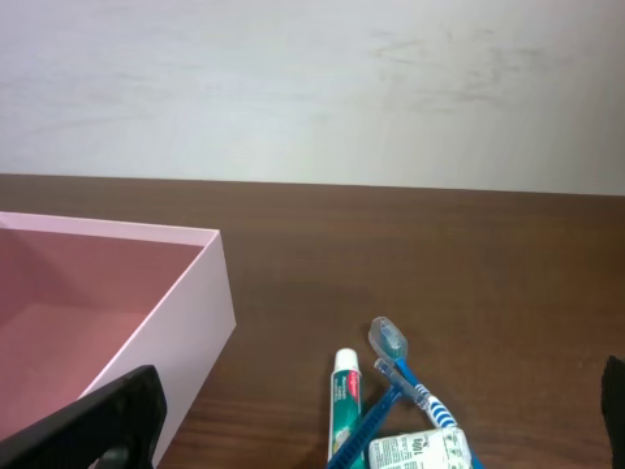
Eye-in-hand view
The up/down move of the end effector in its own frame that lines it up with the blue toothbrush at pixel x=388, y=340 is 0.135 m down.
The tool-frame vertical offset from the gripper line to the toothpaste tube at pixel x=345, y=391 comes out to 0.136 m down.
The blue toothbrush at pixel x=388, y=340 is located 0.230 m from the end effector's fingertips.
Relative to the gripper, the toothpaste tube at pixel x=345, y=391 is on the left.
